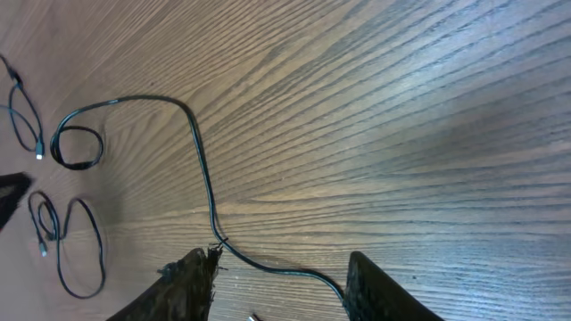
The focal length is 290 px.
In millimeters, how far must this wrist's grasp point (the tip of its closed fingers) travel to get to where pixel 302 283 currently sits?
194

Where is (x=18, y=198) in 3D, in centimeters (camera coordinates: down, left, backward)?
(4.5, 29.7, -32.2)

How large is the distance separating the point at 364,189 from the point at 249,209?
119mm

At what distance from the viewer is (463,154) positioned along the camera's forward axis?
180 mm

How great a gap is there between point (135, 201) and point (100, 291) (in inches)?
10.15

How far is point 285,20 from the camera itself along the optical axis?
0.739 feet

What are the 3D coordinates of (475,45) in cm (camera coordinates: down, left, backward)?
(-6.5, -11.1, -16.6)

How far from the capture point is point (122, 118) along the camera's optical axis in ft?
1.219

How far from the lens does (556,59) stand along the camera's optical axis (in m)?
0.149

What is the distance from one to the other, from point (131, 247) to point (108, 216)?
6.5cm

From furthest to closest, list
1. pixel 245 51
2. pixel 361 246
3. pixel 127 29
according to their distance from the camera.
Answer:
pixel 127 29
pixel 245 51
pixel 361 246

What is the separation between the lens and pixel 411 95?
0.189 m

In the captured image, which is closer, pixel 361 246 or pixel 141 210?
pixel 361 246

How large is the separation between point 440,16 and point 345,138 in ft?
0.316

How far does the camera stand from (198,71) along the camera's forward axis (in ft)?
0.933

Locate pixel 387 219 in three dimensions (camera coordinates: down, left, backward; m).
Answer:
(0.046, -0.077, -0.214)

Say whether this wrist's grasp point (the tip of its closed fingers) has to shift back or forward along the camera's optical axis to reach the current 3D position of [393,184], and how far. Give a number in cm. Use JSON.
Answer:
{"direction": "forward", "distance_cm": 11.2}

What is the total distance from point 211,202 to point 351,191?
0.157m

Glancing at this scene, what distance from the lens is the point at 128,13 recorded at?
32.4 centimetres

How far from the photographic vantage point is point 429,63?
0.180 meters

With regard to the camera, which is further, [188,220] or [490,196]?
[188,220]

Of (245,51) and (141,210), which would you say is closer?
(245,51)

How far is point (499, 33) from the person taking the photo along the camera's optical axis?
159mm

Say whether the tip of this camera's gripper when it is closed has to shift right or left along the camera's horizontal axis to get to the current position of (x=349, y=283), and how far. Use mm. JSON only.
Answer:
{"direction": "right", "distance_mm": 21}

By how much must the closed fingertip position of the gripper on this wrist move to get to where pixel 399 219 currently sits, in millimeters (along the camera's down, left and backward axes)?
(10, -85, -115)

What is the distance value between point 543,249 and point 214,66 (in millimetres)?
279

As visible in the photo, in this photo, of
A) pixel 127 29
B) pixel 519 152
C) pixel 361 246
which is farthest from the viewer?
pixel 127 29
